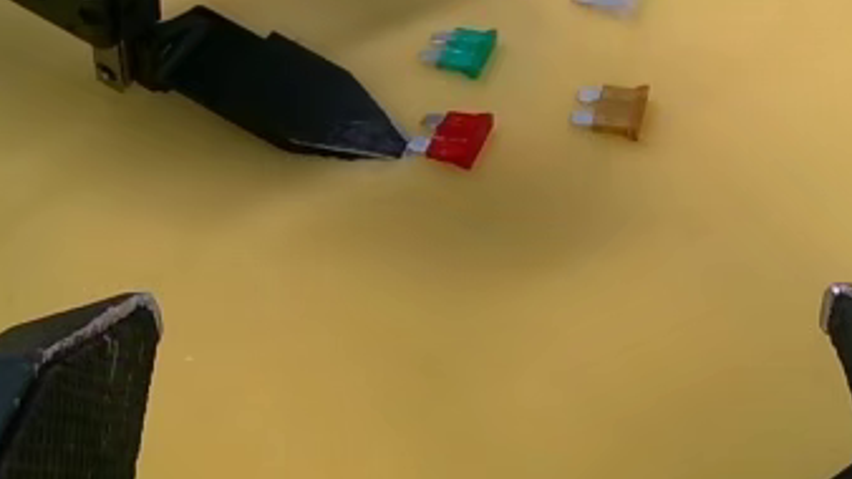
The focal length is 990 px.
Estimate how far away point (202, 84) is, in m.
0.259
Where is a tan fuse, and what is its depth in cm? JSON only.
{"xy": [616, 109], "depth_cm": 26.3}
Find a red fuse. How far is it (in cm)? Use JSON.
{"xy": [460, 134], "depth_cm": 25.6}
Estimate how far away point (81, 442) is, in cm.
8.0
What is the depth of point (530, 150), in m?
0.256
